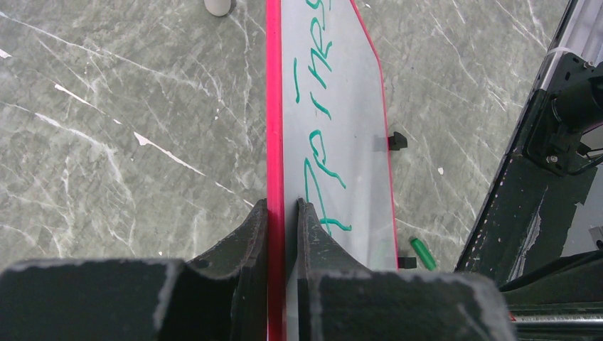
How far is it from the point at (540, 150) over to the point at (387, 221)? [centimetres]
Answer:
28.1 cm.
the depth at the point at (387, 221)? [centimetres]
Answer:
32.7 cm.
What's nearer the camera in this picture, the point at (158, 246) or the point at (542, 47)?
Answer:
The point at (158, 246).
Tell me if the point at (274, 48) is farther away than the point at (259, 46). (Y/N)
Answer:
N.
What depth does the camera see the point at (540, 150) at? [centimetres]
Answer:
43.0 cm.
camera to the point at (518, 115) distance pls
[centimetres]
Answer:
45.0 cm.
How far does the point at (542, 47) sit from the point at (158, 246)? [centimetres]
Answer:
62.7 cm.
